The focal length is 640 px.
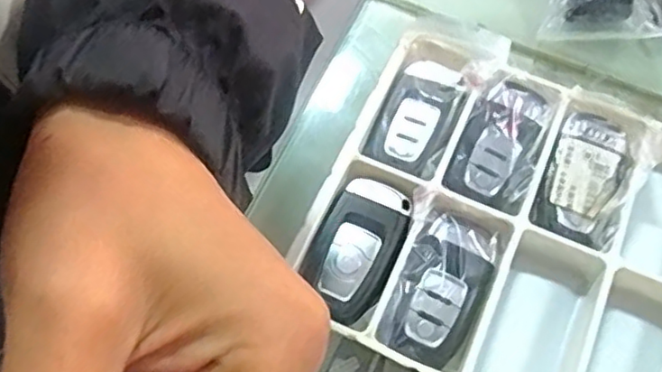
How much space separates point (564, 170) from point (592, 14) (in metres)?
0.109

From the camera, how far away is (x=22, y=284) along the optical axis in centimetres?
11.6

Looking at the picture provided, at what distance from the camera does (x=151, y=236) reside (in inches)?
4.97

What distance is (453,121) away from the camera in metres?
0.346

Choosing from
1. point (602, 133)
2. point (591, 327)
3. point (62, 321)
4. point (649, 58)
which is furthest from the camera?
point (649, 58)

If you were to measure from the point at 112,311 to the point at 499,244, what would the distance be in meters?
0.237

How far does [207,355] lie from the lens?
0.122 metres

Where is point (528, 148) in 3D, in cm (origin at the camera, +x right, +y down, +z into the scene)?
(10.4, -2.0, 33.8)

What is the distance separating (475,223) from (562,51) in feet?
0.436

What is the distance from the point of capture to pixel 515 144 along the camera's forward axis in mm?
335

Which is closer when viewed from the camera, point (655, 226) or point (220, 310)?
point (220, 310)

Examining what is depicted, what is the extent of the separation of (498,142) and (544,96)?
4.0 cm

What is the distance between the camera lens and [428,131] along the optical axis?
0.345 m

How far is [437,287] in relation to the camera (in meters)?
0.307

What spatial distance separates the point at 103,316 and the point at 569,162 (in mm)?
275

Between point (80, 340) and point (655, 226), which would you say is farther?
point (655, 226)

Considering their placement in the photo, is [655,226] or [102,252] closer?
[102,252]

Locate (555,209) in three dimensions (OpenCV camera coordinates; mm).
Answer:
(113, 12, 324)

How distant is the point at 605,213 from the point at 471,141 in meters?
0.076

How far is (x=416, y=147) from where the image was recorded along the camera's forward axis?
34.2 centimetres

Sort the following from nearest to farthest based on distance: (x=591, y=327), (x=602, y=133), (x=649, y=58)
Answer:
(x=591, y=327) < (x=602, y=133) < (x=649, y=58)

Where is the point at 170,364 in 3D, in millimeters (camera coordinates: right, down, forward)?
(-31, 34, 123)

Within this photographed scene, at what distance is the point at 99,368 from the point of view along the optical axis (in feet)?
0.382
